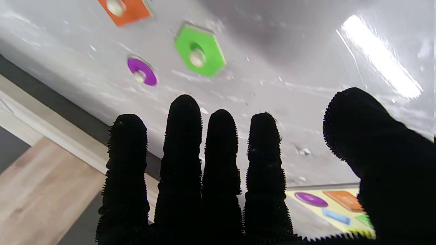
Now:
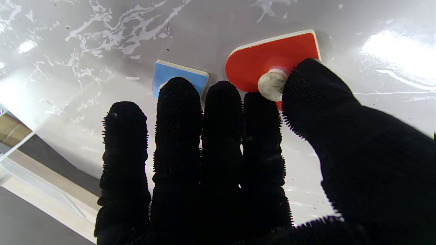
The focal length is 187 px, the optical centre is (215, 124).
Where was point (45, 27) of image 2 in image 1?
out of view
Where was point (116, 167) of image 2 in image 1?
on the gripper
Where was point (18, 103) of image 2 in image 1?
out of view
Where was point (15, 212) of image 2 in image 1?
out of view
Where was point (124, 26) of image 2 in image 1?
out of view
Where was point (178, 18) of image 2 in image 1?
out of view
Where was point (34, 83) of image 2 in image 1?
out of view
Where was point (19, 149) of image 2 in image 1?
out of view
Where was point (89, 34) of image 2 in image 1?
out of view
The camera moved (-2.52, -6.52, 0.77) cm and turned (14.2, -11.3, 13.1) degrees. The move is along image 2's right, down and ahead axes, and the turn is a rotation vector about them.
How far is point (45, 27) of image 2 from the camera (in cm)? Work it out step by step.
Same point in image 1: out of view, so can't triangulate
Estimated depth ~ 12.9 cm
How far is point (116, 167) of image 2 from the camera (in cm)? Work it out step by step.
Same point in image 1: it moves with the camera, so can't triangulate
Estimated depth ~ 9.7 cm
